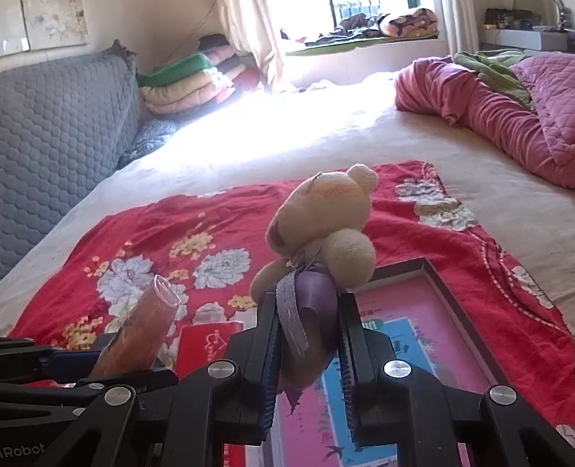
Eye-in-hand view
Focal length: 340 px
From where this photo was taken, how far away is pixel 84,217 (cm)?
93.3 centimeters
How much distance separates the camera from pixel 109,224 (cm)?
78.1 centimeters
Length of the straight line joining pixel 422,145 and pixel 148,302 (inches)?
33.6 inches
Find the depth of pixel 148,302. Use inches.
5.9 inches
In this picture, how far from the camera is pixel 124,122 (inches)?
60.7 inches
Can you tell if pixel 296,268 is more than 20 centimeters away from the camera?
no
